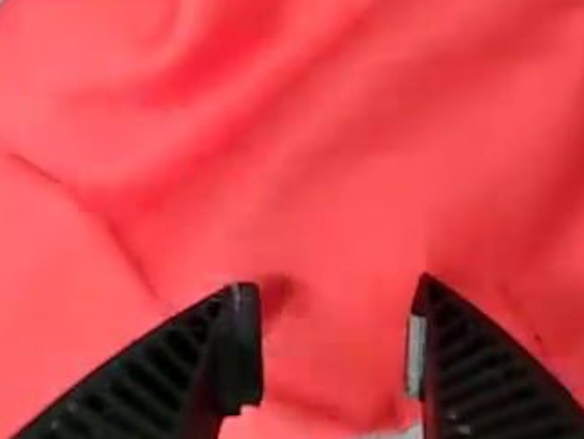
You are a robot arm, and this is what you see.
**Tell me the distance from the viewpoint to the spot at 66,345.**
6.7 in

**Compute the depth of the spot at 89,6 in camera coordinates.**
6.0 in

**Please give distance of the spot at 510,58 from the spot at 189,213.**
2.7 in

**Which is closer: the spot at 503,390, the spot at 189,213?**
the spot at 503,390

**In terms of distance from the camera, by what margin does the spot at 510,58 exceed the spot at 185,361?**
1.5 in

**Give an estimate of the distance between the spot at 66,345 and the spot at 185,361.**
2.5 in

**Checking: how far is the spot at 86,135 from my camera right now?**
6.3 in

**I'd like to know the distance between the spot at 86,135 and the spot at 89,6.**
1.0 in

